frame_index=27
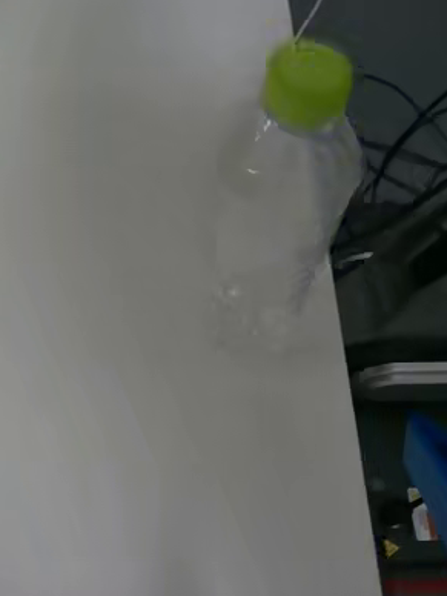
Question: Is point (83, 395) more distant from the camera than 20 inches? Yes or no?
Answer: No

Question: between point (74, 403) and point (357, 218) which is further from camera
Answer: point (357, 218)

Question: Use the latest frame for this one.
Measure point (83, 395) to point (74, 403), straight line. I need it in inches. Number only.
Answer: 0.3

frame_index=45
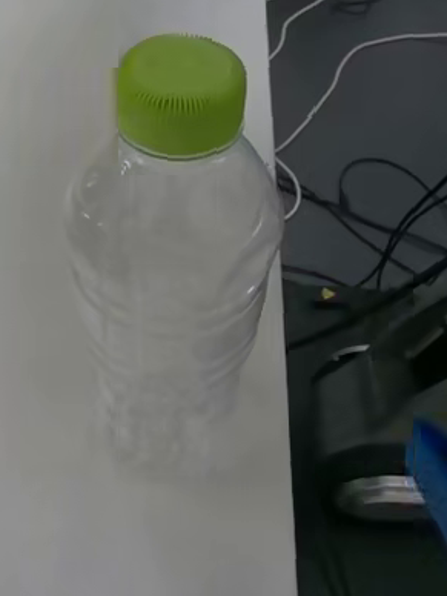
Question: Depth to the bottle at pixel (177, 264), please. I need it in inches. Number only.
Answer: 6.3

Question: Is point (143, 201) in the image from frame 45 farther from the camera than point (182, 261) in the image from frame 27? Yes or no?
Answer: No

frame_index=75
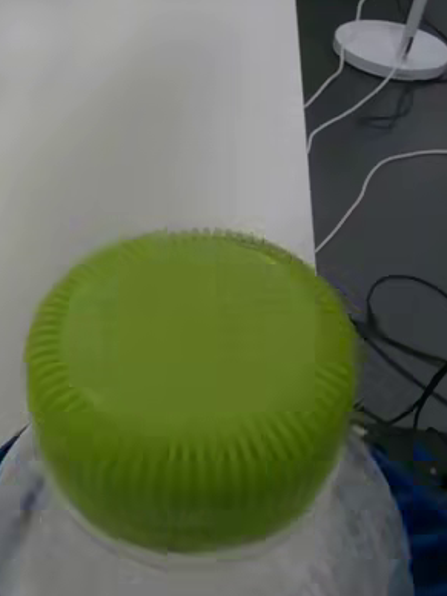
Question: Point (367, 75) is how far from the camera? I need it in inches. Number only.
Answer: 88.8

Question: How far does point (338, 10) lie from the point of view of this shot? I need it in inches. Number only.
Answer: 105.9

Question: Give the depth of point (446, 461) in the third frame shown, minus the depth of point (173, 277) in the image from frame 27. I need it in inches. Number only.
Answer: 19.3

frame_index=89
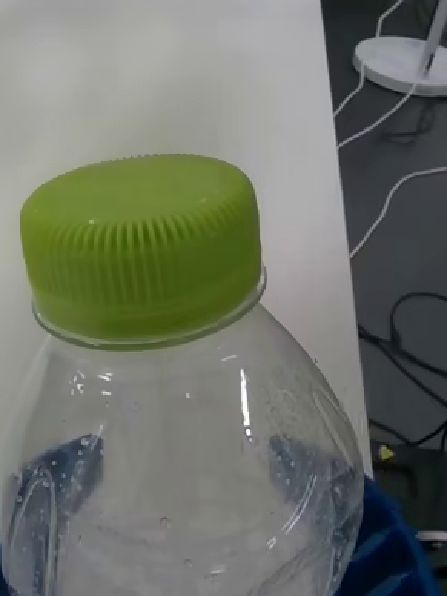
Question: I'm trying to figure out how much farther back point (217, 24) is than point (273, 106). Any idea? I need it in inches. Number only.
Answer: 5.1

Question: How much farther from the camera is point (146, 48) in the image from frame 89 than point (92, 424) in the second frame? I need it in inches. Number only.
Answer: 12.9

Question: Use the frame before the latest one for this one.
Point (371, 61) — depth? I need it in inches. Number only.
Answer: 87.9

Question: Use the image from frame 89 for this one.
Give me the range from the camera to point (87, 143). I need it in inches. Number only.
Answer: 19.3

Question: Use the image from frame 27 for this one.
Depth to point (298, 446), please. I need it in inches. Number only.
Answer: 14.3

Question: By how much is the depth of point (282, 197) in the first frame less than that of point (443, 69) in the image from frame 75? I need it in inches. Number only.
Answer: 79.7

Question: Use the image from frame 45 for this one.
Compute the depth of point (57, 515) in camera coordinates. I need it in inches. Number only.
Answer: 10.9

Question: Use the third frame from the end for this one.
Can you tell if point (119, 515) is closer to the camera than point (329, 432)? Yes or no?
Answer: Yes

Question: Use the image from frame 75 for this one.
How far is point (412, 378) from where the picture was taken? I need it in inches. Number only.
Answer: 50.3

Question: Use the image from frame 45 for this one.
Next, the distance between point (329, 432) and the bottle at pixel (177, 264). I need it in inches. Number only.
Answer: 24.0

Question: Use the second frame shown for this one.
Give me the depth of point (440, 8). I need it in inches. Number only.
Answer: 79.6

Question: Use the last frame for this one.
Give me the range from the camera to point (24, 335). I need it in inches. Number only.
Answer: 13.5

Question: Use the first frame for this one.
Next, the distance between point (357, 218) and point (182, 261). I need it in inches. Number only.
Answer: 29.3

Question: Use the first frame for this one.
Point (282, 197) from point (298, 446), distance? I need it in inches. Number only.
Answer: 6.9

